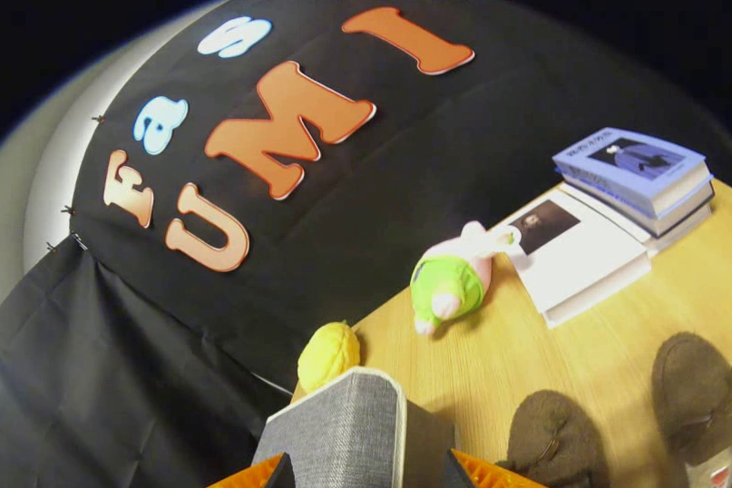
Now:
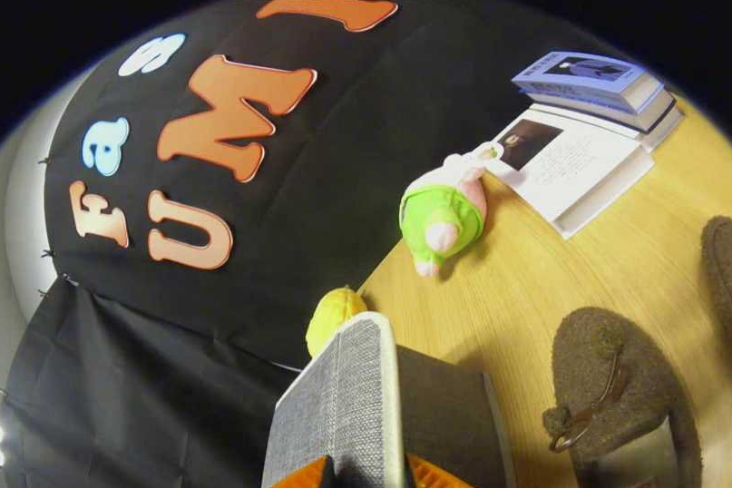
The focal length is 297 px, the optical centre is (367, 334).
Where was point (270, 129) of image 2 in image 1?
[316, 154]
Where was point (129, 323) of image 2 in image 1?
[124, 301]
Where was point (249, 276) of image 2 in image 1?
[253, 287]
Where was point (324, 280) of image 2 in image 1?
[321, 308]
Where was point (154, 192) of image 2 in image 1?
[189, 184]
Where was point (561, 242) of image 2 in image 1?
[545, 329]
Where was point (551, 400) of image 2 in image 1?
[504, 455]
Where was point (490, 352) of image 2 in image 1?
[462, 409]
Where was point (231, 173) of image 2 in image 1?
[267, 188]
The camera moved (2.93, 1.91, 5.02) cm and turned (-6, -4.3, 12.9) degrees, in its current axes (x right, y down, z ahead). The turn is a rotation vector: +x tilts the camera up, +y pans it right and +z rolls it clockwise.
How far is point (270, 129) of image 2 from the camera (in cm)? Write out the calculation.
Match in image 1: (316, 154)
Lens distortion: too large to triangulate
Depth ≈ 47.7 cm
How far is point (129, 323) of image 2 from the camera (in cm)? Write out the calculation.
Match in image 1: (124, 301)
Lens distortion: too large to triangulate
Depth ≈ 94.3 cm
